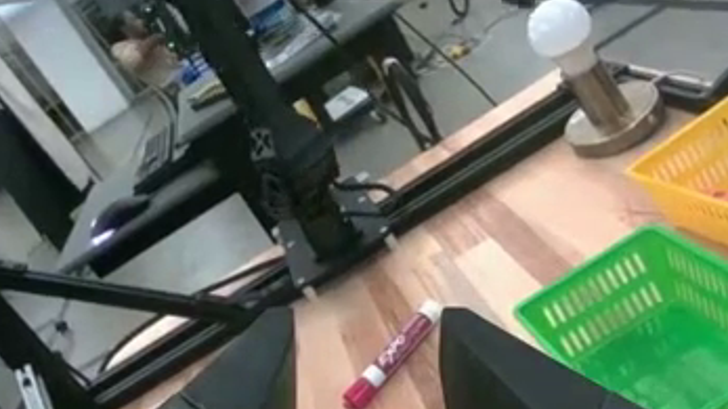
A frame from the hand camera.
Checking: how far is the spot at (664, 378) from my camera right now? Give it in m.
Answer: 0.440
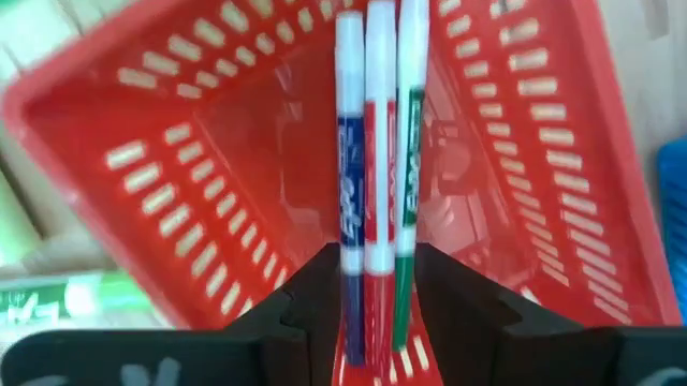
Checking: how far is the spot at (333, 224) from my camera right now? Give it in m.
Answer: 0.139
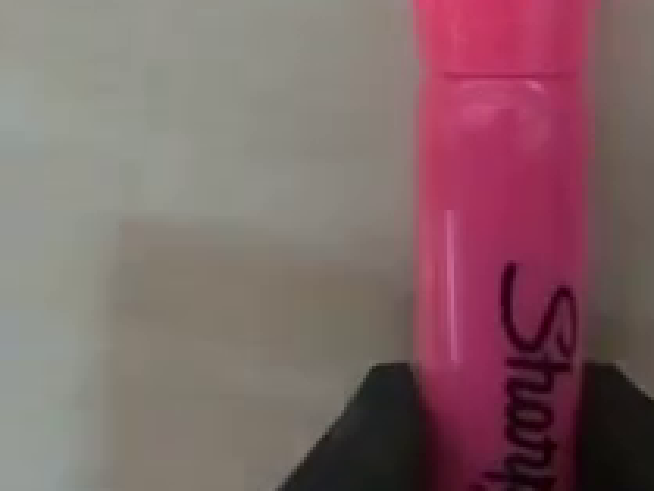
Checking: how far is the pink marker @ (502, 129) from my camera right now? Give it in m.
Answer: 0.090
